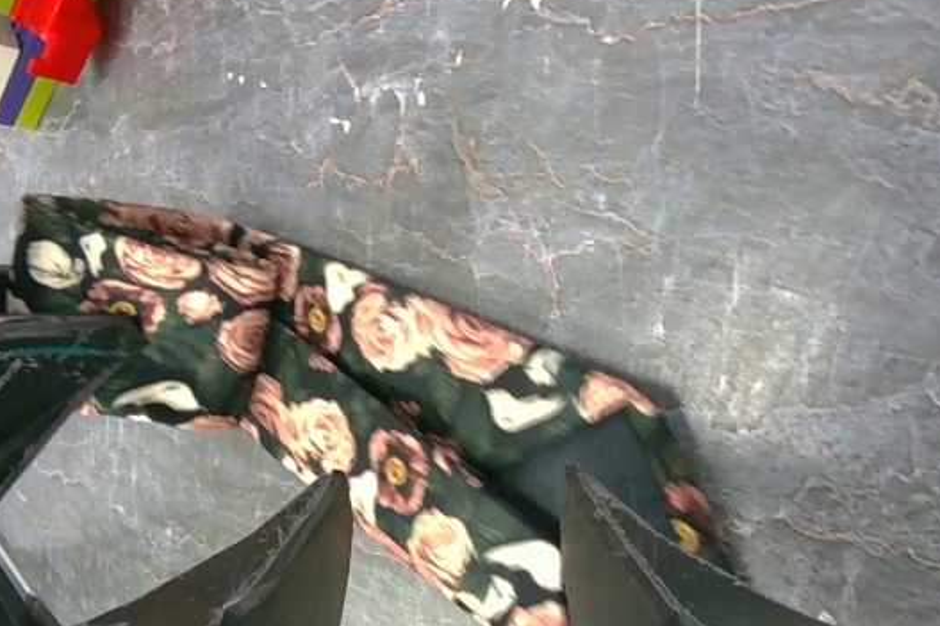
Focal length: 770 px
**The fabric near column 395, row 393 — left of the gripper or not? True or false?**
true

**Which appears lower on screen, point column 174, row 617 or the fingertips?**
point column 174, row 617

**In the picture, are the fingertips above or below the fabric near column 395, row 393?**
below

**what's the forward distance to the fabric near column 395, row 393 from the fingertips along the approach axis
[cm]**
6.0 cm

